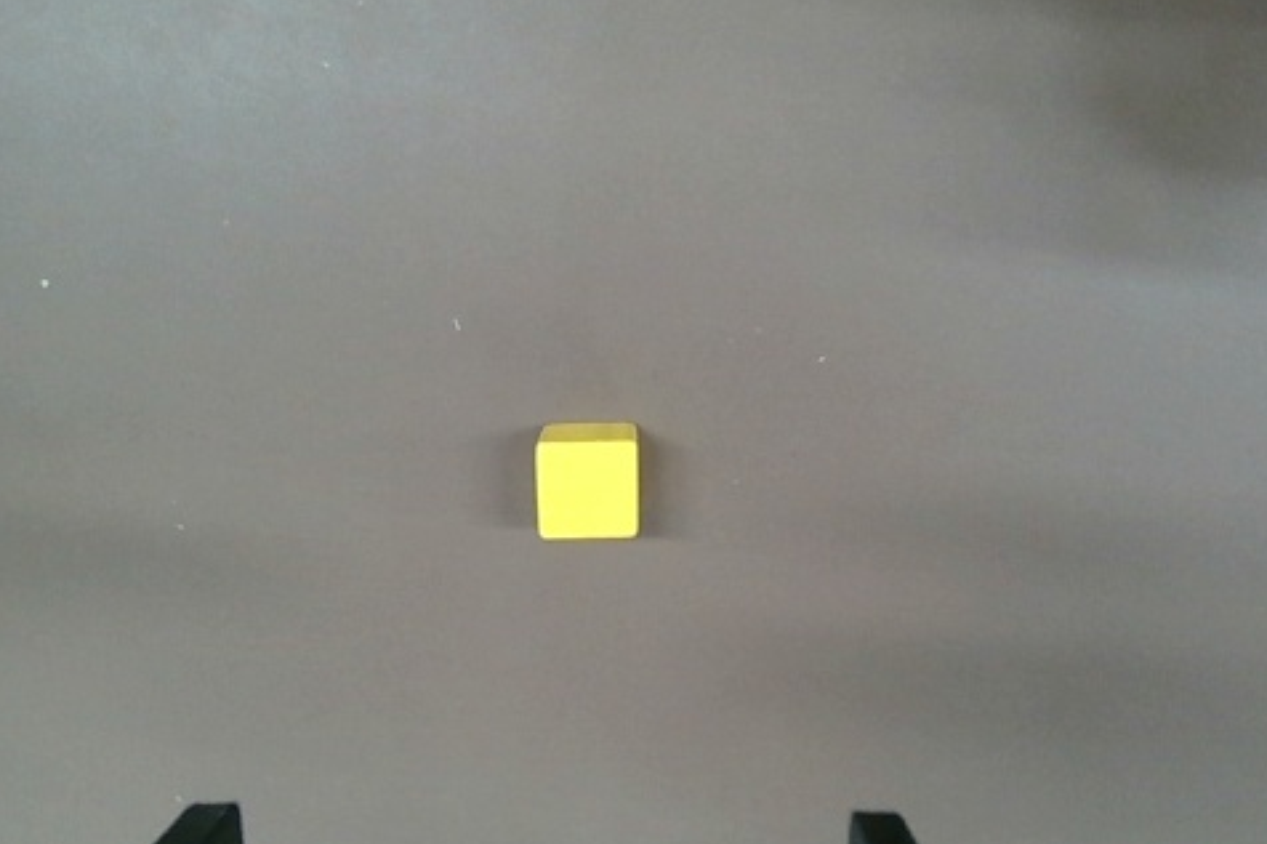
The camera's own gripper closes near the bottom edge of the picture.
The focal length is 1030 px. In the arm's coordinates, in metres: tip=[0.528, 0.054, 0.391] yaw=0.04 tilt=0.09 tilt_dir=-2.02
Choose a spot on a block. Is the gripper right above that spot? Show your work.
Block: pixel (586, 483)
Going straight down, the gripper lands at: (626, 443)
Gap right in the image: about -0.020 m
Gap up in the image: about -0.020 m
Image right, in the arm's axes = (cos(yaw), sin(yaw)) = (cos(0.04), sin(0.04)) = (0.999, 0.040)
Image up, in the arm's axes = (-sin(yaw), cos(yaw)) = (-0.040, 0.999)
Move = gap right * image right + gap up * image up = -0.020 * (0.999, 0.040) + (-0.020) * (-0.040, 0.999) = (-0.019, -0.021) m
Goal = tip + move = (0.528, 0.054) + (-0.019, -0.021) = (0.509, 0.033) m
Distance to move = sqrt((-0.019)^2 + (-0.021)^2) = 0.028 m
Lined up (within 0.02 m)? 0.028 >= 0.02, so no
